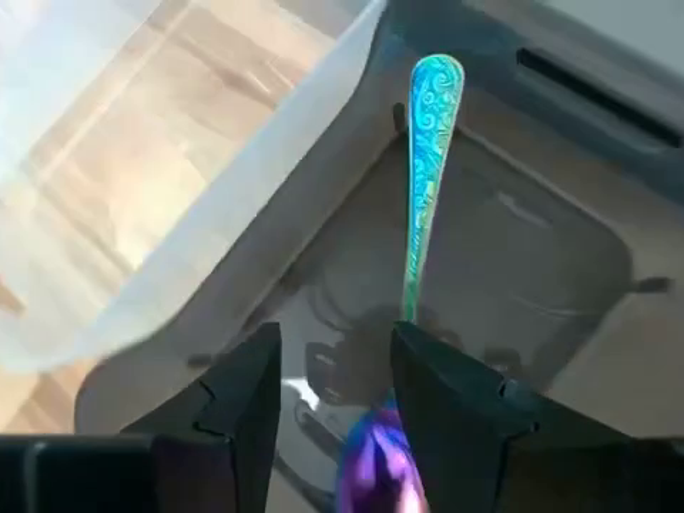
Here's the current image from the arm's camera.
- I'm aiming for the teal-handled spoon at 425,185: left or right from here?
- right
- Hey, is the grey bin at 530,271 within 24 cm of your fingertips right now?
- yep
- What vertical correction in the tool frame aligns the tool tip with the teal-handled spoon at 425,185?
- up: 1.8 cm
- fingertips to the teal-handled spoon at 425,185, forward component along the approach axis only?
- roughly 8.7 cm
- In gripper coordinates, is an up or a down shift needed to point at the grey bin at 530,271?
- down
